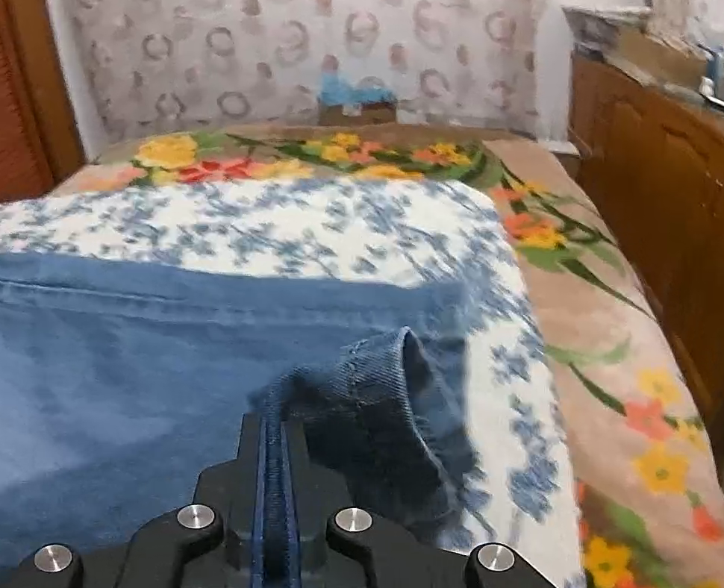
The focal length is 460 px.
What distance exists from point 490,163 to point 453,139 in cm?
18.8

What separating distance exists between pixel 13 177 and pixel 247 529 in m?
1.452

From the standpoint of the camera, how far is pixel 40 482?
15.3 cm

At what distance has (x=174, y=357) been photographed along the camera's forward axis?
21.9cm

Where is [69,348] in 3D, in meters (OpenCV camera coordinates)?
(-0.165, 0.031, 0.224)

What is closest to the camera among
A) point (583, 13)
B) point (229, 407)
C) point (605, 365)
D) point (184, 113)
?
point (229, 407)

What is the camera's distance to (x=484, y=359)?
0.816 feet

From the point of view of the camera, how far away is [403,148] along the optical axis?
1.273m

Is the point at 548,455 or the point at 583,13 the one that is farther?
the point at 583,13

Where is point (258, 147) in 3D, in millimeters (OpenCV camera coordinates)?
(-298, -443, 1310)

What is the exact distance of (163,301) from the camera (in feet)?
0.807

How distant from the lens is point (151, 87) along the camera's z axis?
1.933m

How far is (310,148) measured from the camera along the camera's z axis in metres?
1.293

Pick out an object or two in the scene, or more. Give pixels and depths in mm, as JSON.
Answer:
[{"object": "flowered blanket", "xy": [632, 396], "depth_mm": 558}]

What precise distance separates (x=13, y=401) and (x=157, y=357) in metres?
0.089

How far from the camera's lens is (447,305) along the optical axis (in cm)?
23.6

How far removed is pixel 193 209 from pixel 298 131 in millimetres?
1098

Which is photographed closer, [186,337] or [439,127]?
[186,337]
